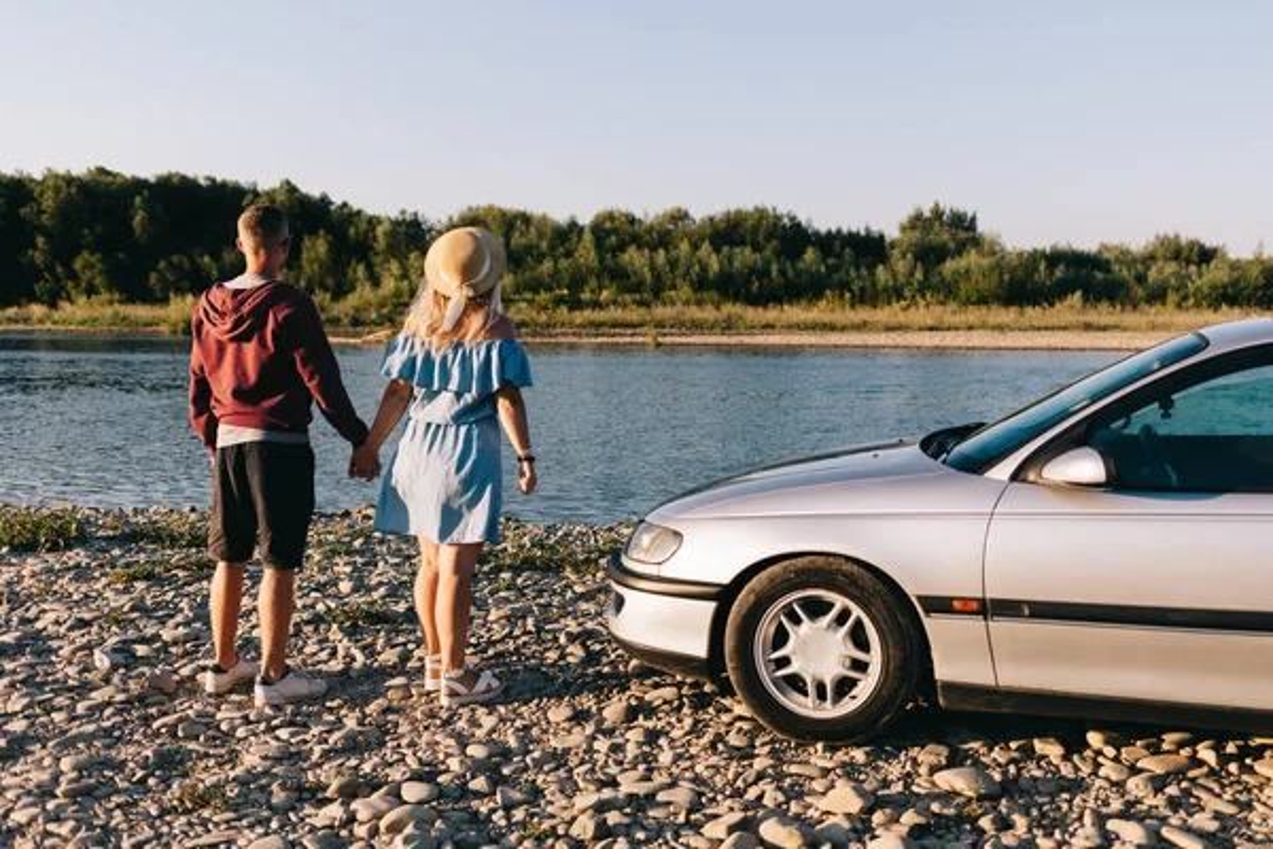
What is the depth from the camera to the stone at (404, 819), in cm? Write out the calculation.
Edge pixels: (378, 830), (434, 810)
True size across the view ~ 18.5 cm
Size in pixels = sqrt((434 - 378)**2 + (830 - 810)**2) = 59 px
Focal length ~ 1250 px
Distance = focal length * true size / size in pixels = 1250 * 18.5 / 59 = 391.9 cm
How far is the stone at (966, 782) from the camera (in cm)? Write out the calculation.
Edge pixels: (934, 774), (1001, 791)
True size across the view ~ 23.4 cm
Size in pixels = sqrt((1001 - 934)**2 + (791 - 774)**2) = 69 px
Distance = focal length * true size / size in pixels = 1250 * 23.4 / 69 = 423.9 cm
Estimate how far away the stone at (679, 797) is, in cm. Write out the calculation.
Edge pixels: (655, 797), (698, 797)
True size across the view ~ 14.2 cm
Size in pixels = 698 - 655 = 43 px
Distance = focal length * true size / size in pixels = 1250 * 14.2 / 43 = 412.8 cm
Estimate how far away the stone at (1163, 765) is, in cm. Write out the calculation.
Edge pixels: (1136, 766), (1191, 761)
True size across the view ~ 19.4 cm
Size in pixels = sqrt((1191 - 1136)**2 + (766 - 761)**2) = 55 px
Distance = focal length * true size / size in pixels = 1250 * 19.4 / 55 = 440.9 cm
